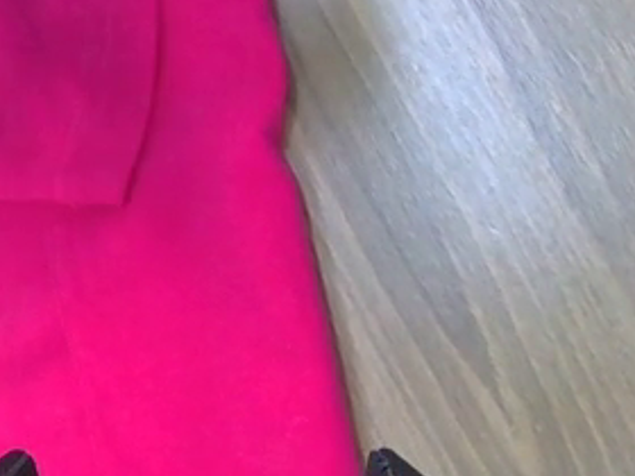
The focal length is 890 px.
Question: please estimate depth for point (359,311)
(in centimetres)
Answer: around 25.5cm

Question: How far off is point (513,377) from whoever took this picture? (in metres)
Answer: around 0.242m

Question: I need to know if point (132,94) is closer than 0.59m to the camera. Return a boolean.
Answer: true

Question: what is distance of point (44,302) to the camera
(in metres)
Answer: around 0.277m

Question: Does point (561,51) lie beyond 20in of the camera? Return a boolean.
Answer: false

